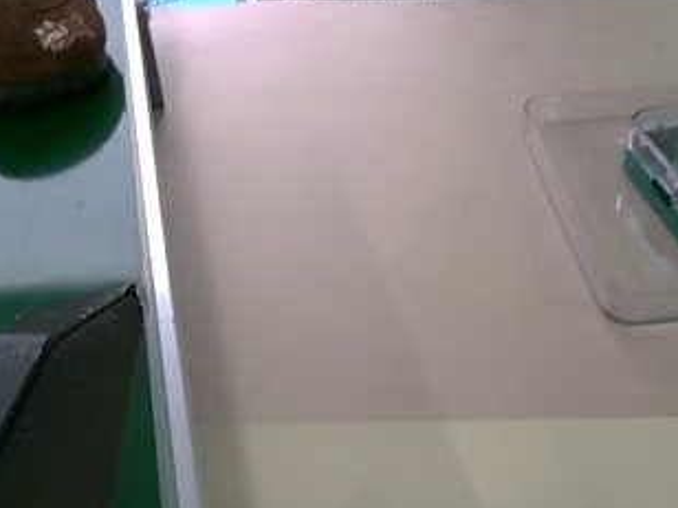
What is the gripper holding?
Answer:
Nothing that can be seen
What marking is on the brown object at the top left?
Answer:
A small whitish, irregular mark
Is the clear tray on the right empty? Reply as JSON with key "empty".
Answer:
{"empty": false}
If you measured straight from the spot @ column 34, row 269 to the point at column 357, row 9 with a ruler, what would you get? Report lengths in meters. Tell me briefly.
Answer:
They're about 0.386 metres apart.
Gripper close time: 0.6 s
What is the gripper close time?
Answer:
0.6 s
